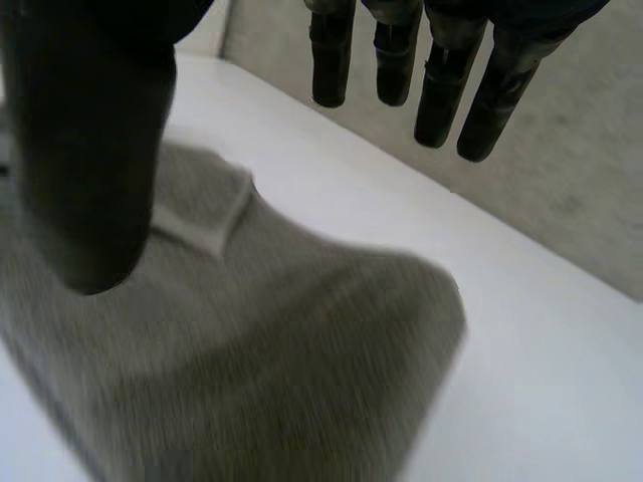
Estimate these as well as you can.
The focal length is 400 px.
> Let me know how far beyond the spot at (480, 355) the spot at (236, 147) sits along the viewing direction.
~0.155 m.
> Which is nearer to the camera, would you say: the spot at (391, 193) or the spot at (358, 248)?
The spot at (358, 248).
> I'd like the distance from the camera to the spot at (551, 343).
~0.378 m.
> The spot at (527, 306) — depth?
~0.419 m.
